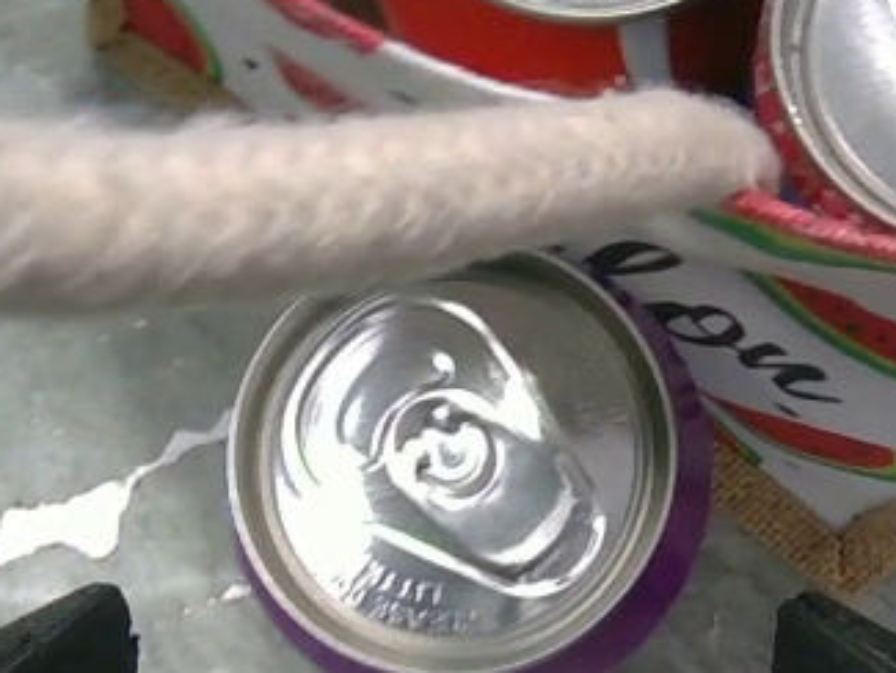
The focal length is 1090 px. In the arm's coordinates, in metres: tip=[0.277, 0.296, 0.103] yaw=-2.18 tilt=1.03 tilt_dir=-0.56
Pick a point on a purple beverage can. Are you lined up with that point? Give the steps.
Purple beverage can: at (467, 453)
Where the gripper would land if lowered vertically: (469, 602)
Offset right in the image: about 0.002 m
Offset up in the image: about 0.018 m
Image right, in the arm's axes = (cos(yaw), sin(yaw)) = (cos(-2.18), sin(-2.18)) = (-0.572, -0.820)
Image up, in the arm's axes = (-sin(yaw), cos(yaw)) = (0.820, -0.572)
Move = offset right * image right + offset up * image up = 0.002 * (-0.572, -0.820) + 0.018 * (0.820, -0.572) = (0.014, -0.012) m
Goal = tip + move = (0.277, 0.296) + (0.014, -0.012) = (0.291, 0.284) m
Length of the move = sqrt(0.014^2 + (-0.012)^2) = 0.018 m
Lined up (within 0.02 m)? 0.018 < 0.02, so yes
